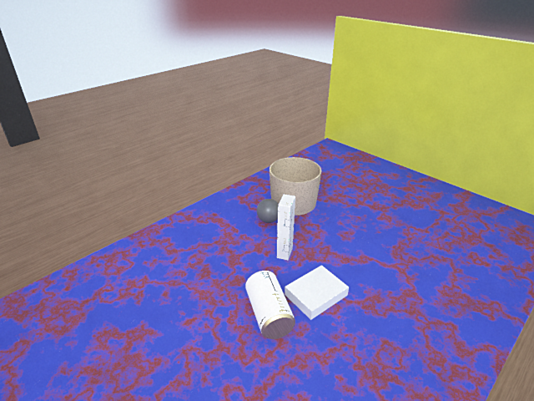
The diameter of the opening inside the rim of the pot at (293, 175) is 13.3 cm.
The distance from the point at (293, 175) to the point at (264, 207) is 19.0 cm.
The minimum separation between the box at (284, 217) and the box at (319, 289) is 7.7 cm.
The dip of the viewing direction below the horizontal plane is 34°.
